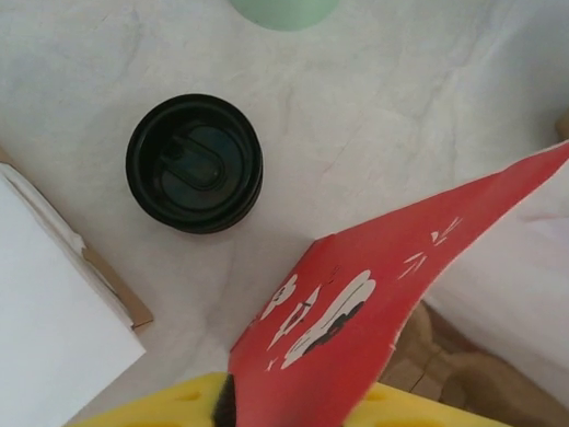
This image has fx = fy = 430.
What's the camera's distance to pixel (392, 157) in cm? Tell me briefly.
Answer: Around 35.6 cm.
Range to pixel (4, 403) in cm? Answer in a sentence.
Answer: The depth is 24.0 cm.
Between pixel (4, 403) and pixel (208, 364), how far is it in cm? Tell me briefly.
Answer: Looks like 13.0 cm.
Does pixel (449, 69) appear closer to the camera than pixel (208, 364) in this picture? Answer yes or no.
Answer: no
What's the camera depth reading for pixel (111, 251) in cm? Answer in a sentence.
Answer: Pixel (111, 251) sits about 32.1 cm away.
how about pixel (530, 21), is it farther than 30 cm from the camera
Answer yes or no.
Answer: yes
I'm wondering how far pixel (2, 135) is from pixel (392, 157). Use cm. Tell me briefly.
Answer: 30.7 cm
